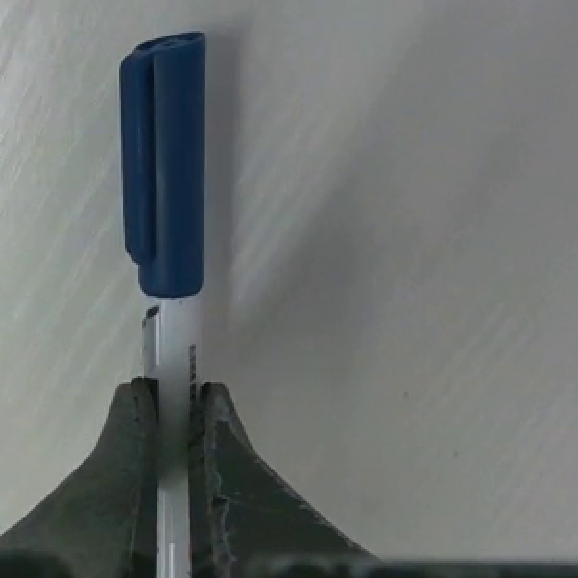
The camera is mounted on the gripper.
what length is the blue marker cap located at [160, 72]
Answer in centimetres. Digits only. 4.0
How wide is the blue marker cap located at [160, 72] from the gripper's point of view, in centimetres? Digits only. 1.3
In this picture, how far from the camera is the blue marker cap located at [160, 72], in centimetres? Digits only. 12.5
